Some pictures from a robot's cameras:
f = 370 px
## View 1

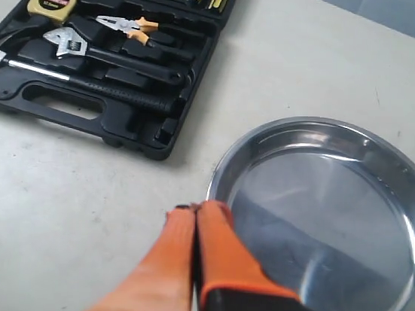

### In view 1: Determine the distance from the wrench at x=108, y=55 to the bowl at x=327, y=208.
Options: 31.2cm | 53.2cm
31.2cm

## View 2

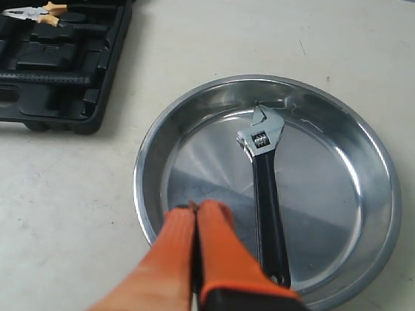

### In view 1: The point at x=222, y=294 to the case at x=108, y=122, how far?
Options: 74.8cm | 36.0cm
36.0cm

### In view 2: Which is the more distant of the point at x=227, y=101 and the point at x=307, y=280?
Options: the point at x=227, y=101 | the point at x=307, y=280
the point at x=227, y=101

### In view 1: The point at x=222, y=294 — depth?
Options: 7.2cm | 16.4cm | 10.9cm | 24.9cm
7.2cm

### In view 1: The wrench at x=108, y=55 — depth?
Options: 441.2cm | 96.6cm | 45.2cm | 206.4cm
45.2cm

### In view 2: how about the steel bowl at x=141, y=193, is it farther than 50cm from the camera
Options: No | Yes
No

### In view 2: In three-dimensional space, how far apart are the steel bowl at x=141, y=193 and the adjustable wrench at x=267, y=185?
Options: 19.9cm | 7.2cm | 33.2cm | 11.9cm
11.9cm

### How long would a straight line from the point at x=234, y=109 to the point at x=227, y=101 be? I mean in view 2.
1.4cm

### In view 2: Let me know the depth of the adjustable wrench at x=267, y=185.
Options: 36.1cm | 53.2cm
36.1cm

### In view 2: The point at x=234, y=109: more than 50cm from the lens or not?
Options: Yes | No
No

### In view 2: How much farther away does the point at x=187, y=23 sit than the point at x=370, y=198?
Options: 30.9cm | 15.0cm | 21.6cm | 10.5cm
15.0cm

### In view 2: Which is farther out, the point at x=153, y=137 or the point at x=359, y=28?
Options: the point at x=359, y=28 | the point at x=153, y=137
the point at x=359, y=28

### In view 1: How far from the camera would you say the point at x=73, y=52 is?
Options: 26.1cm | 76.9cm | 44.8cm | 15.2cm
44.8cm

